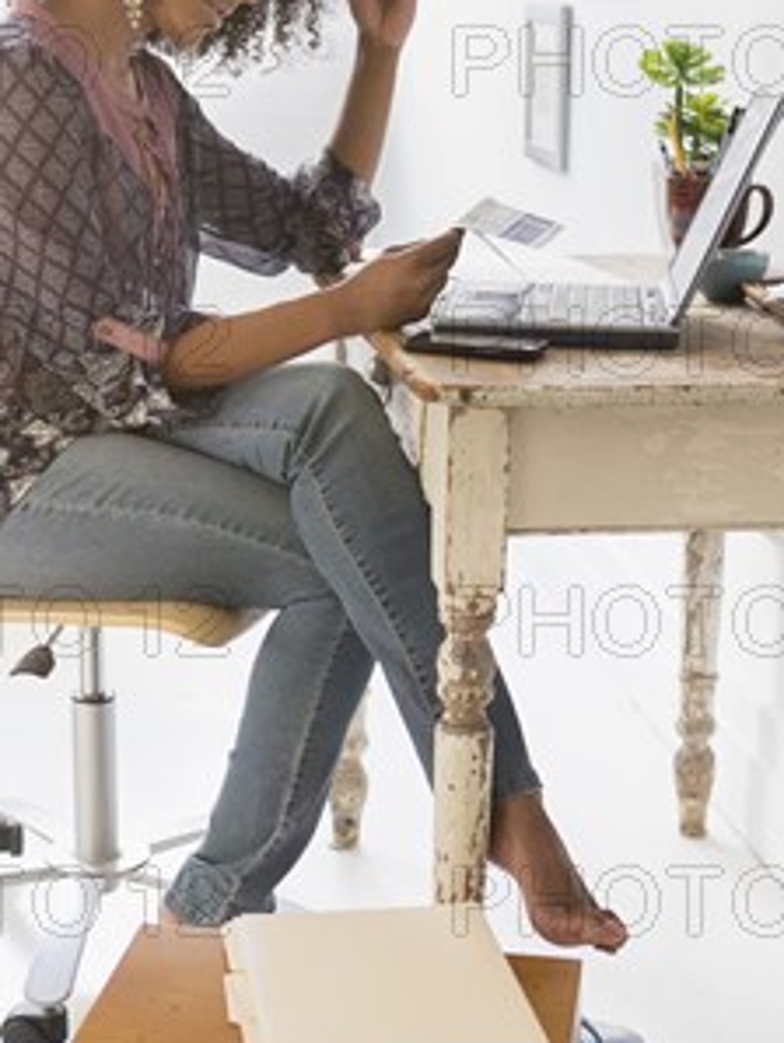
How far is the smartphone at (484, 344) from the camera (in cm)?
221.1
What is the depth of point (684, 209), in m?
2.682
